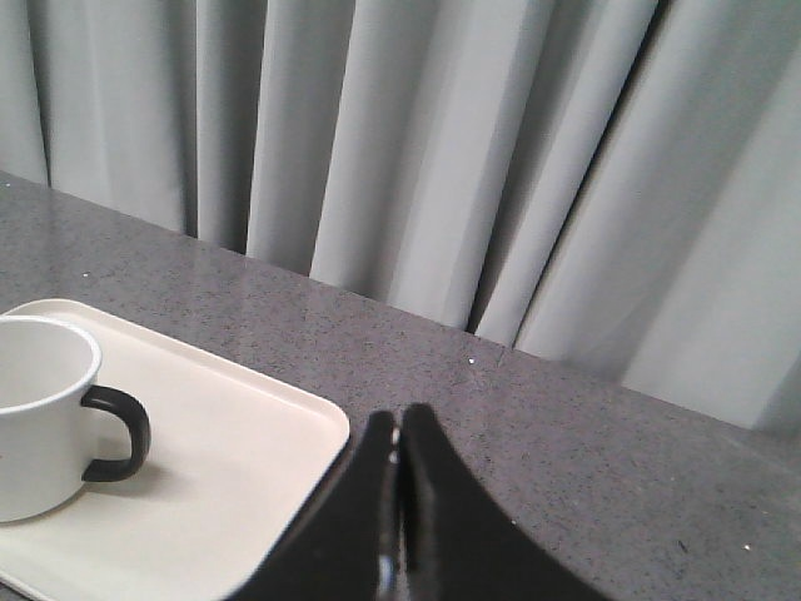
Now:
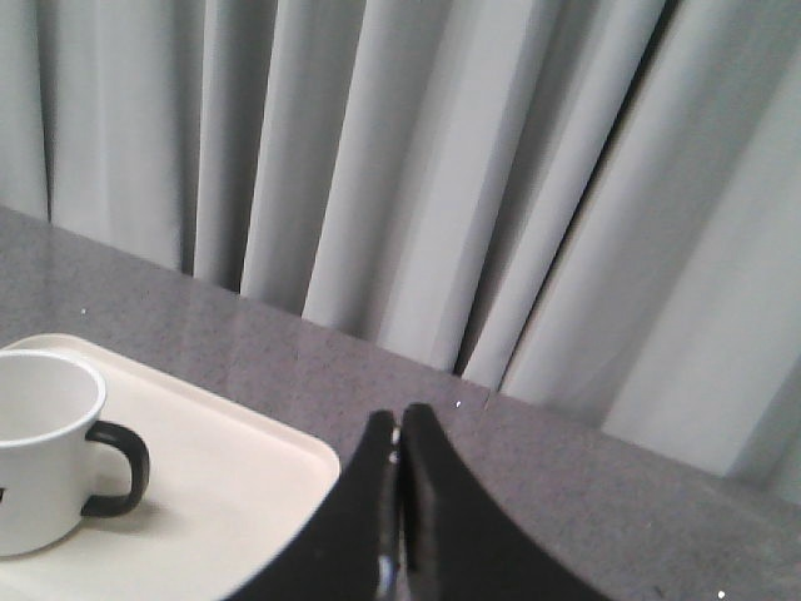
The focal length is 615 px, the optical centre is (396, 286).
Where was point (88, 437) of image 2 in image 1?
[83, 403]
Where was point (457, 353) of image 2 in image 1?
[470, 311]
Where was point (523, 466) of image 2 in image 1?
[540, 422]
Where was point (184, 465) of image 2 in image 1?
[190, 427]
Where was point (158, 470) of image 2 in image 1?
[161, 432]
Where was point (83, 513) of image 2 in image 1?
[84, 478]
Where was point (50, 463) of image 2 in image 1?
[45, 428]
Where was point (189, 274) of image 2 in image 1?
[193, 236]
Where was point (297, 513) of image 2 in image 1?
[306, 474]
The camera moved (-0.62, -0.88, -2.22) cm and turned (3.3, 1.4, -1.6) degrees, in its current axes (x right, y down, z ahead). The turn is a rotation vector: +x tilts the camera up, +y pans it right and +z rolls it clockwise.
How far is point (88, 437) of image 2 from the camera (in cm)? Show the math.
Same point in image 1: (83, 403)
Lens distortion: small
Without the rotation = (83, 403) rotated by (-3.3, -1.4, 1.6) degrees = (56, 433)
Shift in x = 56 - 88 = -32 px
Pixels from centre = 56 - 396 = -340 px
Depth = (focal length * move right - pixels from centre * move ahead) / shift = (615 * (-0.62) - (-340) * (-2.22)) / (-32) = (-381.3 - 754.8) / (-32) = -1136.1 / (-32) = 35.5 cm
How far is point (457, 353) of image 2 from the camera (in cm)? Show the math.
Same point in image 1: (470, 311)
Lens distortion: small
Without the rotation = (470, 311) rotated by (-3.3, -1.4, 1.6) degrees = (454, 348)
Shift in y = 348 - 353 = -5 px, too small to triangulate
Depth by eye ≈ 68.0 cm
